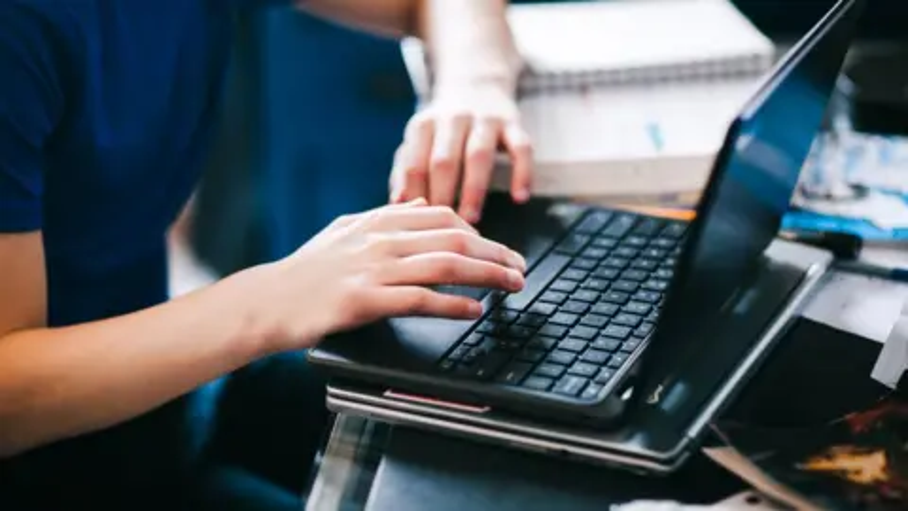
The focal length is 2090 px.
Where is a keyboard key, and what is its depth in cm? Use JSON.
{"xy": [536, 282], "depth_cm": 142.9}
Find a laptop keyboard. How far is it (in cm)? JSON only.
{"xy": [576, 309], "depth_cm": 138.9}
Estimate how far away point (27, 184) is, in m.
1.405
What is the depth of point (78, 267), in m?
1.613
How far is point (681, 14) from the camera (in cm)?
186.8
